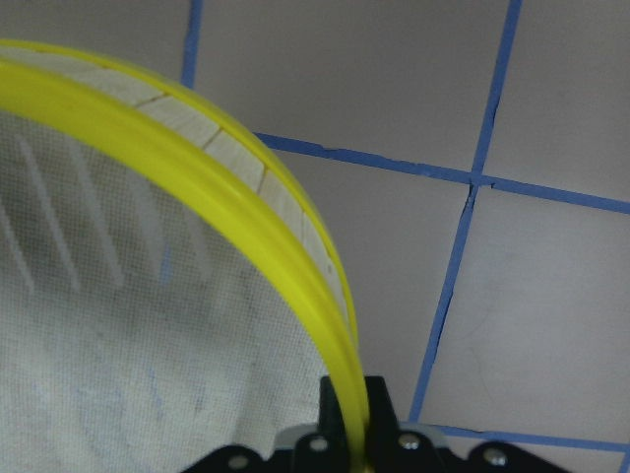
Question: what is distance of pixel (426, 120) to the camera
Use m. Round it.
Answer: I'd estimate 0.36 m.

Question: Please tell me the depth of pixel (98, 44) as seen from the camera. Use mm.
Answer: Its depth is about 329 mm.

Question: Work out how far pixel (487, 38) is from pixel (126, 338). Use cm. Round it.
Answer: I'd say 33 cm.

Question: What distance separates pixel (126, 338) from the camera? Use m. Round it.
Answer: Pixel (126, 338) sits about 0.16 m away.

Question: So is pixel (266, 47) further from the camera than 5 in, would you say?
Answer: Yes.

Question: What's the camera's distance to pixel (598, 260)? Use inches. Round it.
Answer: 16 in.

